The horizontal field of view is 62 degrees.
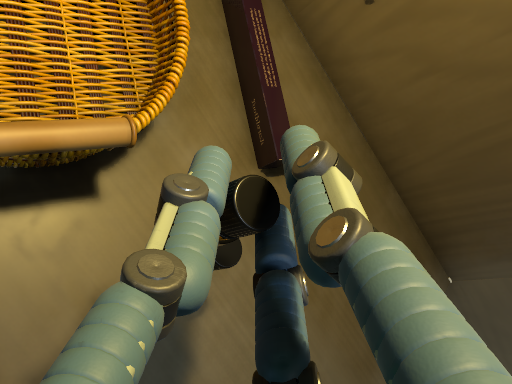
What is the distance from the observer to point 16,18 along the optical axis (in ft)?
0.839

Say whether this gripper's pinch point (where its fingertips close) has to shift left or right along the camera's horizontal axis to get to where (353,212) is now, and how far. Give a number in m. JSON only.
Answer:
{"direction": "right", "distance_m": 0.019}

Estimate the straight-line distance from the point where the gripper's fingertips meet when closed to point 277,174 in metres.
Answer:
0.195

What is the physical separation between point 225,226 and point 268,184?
23mm

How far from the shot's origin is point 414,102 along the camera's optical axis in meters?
0.391

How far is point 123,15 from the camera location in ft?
0.989

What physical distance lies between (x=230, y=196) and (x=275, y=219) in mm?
20

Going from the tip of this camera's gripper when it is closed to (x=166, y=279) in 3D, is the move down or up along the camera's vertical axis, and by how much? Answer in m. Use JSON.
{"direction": "down", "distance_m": 0.021}

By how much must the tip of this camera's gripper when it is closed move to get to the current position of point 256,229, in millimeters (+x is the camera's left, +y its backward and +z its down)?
(2, 9, 15)

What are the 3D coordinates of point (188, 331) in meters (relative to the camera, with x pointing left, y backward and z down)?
(0.045, -0.284, 0.092)

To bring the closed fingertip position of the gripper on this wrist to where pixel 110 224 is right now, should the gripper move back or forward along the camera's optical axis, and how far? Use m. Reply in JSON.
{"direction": "forward", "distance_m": 0.102}

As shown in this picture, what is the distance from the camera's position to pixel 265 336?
0.402 feet

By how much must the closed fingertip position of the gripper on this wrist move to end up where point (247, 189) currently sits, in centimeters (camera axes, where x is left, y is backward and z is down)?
(0.6, 0.8, 0.0)

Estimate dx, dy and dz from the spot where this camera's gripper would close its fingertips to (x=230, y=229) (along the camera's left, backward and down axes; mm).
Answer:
(12, 3, 15)

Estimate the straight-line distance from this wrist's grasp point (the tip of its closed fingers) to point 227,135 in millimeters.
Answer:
179

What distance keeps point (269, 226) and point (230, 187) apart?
0.021 metres

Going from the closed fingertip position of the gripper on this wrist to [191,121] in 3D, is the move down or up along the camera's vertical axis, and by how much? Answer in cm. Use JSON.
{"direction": "up", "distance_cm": 5.2}

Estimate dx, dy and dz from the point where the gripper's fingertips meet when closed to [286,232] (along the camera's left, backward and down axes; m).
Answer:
(-0.009, 0.001, 0.017)

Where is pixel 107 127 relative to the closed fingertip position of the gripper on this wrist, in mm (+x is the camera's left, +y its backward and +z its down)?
(76, -46, -31)

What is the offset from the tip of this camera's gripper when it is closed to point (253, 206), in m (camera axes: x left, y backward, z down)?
(0.003, 0.008, 0.006)
